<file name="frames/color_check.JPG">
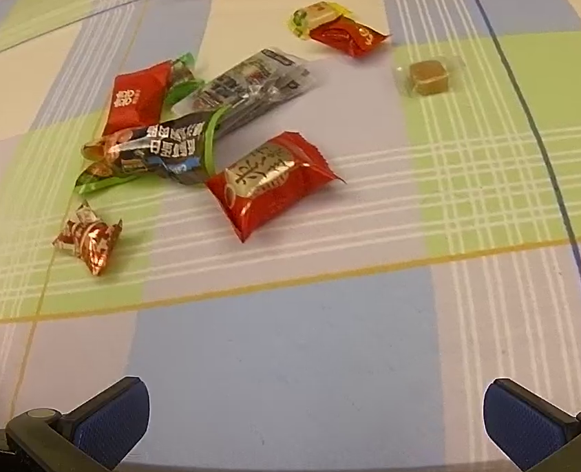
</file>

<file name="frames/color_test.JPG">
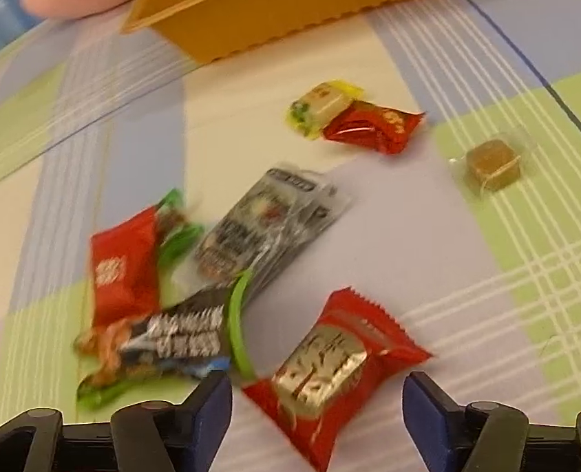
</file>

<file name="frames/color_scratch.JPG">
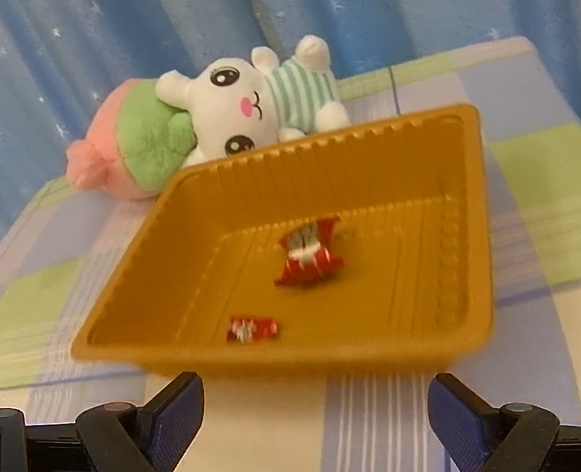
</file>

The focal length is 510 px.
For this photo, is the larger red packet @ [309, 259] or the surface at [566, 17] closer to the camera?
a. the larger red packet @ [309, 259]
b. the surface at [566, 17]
a.
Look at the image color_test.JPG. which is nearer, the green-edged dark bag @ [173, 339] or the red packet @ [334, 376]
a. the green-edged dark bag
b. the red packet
b.
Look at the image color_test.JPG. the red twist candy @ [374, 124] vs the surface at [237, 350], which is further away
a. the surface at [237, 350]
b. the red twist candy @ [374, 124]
b.
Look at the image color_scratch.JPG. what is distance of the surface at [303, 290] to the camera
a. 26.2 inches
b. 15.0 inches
b.
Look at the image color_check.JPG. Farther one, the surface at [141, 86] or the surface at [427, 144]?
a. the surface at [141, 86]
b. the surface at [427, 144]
a.
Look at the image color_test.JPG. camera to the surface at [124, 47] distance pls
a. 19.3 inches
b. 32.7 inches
a.
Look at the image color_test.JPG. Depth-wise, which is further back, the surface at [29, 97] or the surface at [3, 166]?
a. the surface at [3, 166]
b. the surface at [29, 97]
b.
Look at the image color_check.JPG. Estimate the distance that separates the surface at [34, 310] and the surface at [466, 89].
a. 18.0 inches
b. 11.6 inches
b.
